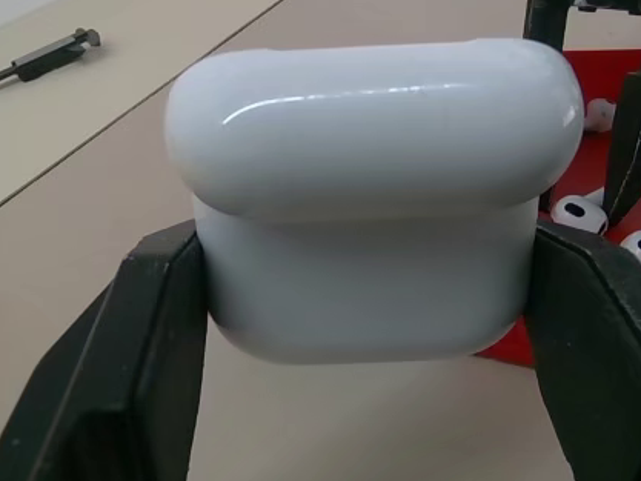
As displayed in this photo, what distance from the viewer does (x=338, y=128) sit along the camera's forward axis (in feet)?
0.235

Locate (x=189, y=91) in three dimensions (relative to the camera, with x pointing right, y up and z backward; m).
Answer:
(-0.016, 0.019, -0.075)

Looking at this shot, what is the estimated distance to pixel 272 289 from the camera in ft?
0.287

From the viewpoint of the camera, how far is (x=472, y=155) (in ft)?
0.237

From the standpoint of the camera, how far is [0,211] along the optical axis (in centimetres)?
31.6

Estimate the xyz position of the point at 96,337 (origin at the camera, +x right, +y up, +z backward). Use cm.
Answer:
(-2.5, -1.1, -6.7)

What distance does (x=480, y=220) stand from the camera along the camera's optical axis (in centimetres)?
8.4

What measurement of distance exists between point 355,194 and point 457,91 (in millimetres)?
17

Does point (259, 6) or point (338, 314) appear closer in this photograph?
point (338, 314)

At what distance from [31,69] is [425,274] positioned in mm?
491

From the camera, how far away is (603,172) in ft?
0.744

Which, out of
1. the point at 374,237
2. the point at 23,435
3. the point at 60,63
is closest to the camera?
the point at 23,435

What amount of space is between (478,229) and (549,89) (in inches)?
0.84

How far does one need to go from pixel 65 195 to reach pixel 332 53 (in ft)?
0.898

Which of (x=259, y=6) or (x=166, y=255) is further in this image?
(x=259, y=6)

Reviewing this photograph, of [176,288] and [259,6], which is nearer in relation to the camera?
[176,288]

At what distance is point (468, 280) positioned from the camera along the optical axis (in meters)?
0.088

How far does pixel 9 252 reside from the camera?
0.281 meters

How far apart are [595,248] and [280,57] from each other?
1.90 inches

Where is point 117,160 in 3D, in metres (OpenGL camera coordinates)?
(-0.114, 0.045, -0.335)

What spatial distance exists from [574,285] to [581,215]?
13.2cm

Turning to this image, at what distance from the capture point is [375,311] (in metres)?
0.089

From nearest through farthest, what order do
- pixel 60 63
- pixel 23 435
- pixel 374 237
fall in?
pixel 23 435
pixel 374 237
pixel 60 63
